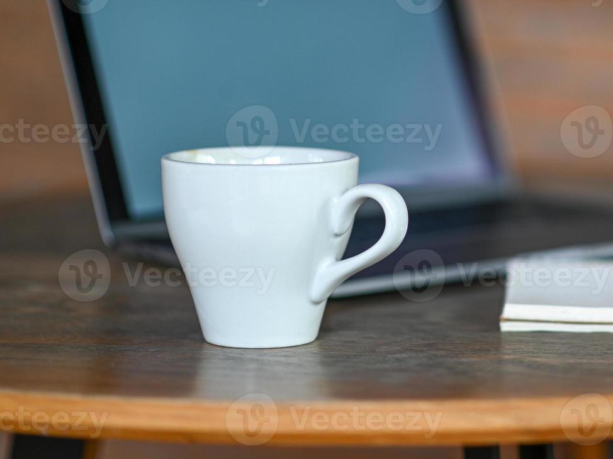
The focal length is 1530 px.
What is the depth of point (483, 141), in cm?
98.1
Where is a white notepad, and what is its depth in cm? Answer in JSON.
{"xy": [597, 295], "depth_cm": 68.3}
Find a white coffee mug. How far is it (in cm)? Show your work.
Pixel: (269, 237)
Edge pixels: (177, 254), (405, 209)
Size in pixels = √((405 − 177)² + (254 − 209)²) = 232 px
Real size ≈ 9.5 cm
Depth = focal length × real size / size in pixels = 1530 × 9.5 / 232 = 62.7 cm
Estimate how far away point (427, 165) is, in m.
0.946
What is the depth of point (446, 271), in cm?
72.7
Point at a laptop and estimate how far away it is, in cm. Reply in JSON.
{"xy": [300, 68], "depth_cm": 91.7}
